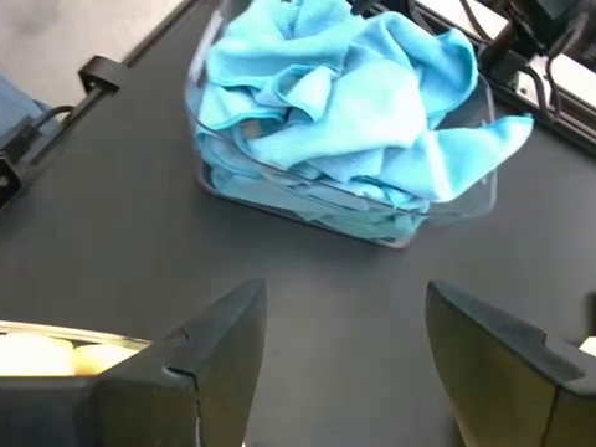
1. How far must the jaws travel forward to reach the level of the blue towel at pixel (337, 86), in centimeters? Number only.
20.3
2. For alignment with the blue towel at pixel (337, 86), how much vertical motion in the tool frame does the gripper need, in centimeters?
up by 4.8
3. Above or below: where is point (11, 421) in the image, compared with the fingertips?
below
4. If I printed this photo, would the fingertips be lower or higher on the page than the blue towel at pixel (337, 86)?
lower
